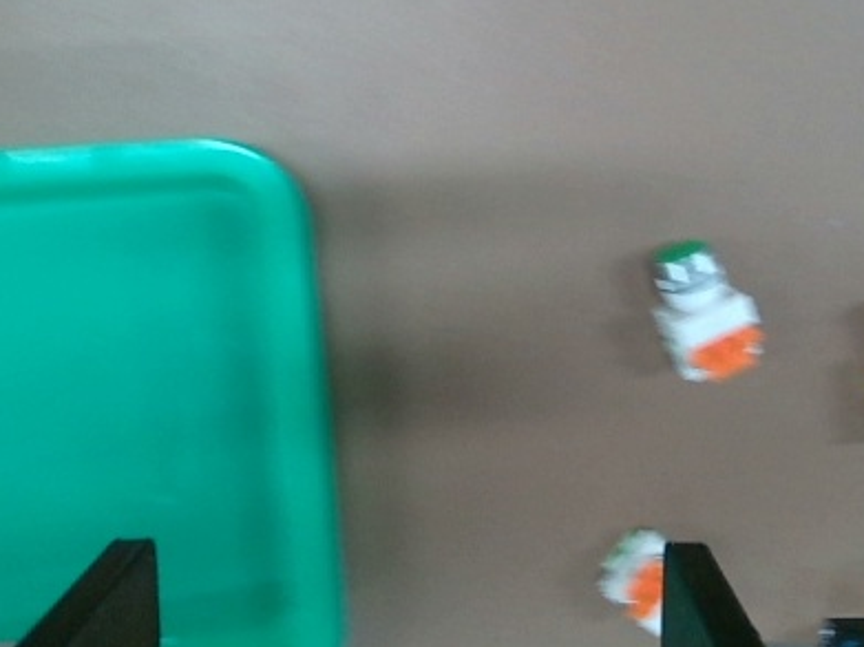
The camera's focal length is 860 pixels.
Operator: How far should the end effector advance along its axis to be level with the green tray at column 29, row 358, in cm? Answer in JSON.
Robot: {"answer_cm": 20.9}
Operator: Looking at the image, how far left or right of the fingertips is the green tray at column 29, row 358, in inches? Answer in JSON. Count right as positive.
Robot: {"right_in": -7.2}
